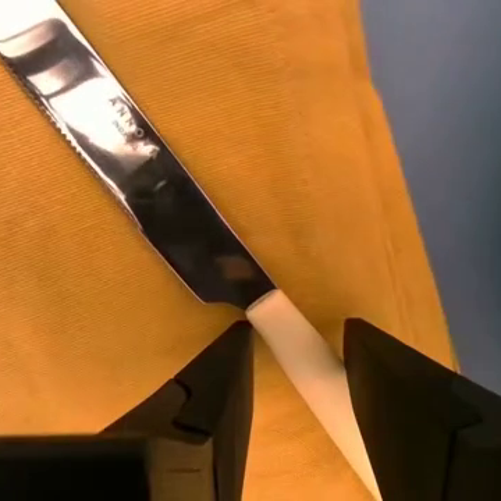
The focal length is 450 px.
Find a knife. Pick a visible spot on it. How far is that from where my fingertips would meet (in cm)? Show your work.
Where the fingertips would meet: at (294, 334), depth ≈ 11.0 cm
Knife: at (138, 166), depth ≈ 9.7 cm
Forward = object depth - fingertip depth = 9.7 - 11.0 = -1.3 cm
Right of the fingertips ≈ -3.5 cm
Down from the fingertips ≈ -3.8 cm
Distance = √(forward² + right² + down²) = √((-1.3)² + (-3.5)² + (-3.8)²) = 5.3 cm
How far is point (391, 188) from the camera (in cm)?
10.8
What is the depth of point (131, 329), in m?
0.108
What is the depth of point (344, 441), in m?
0.118
